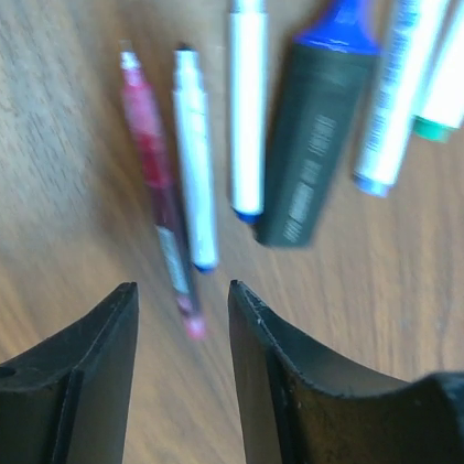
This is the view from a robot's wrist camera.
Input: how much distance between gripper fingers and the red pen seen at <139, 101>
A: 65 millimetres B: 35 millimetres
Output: A
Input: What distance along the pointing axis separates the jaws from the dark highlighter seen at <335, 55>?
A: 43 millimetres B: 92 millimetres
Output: A
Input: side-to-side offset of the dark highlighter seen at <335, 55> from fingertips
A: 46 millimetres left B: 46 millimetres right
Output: B
